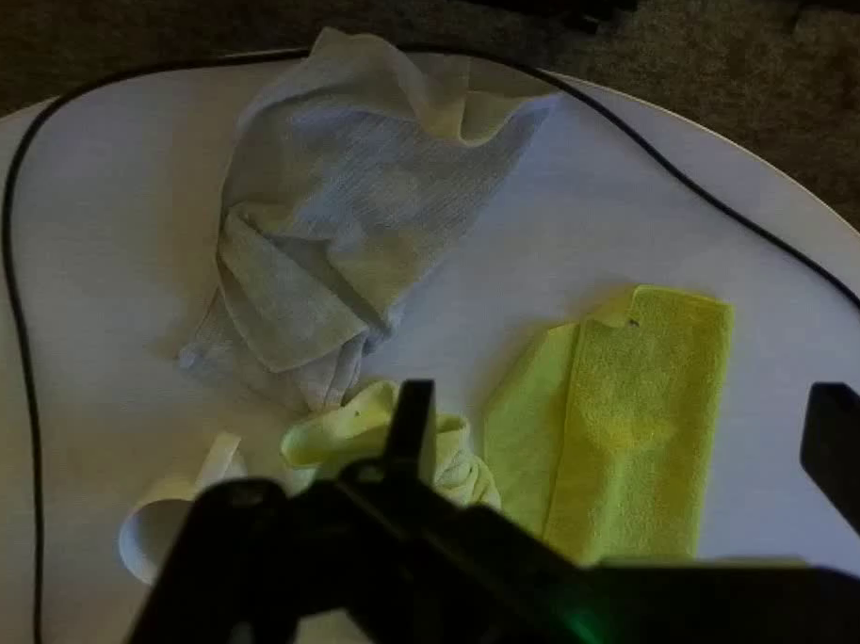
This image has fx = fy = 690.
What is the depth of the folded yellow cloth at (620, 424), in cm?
63.8
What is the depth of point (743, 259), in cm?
59.5
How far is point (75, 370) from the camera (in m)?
0.574
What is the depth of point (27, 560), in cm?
62.2
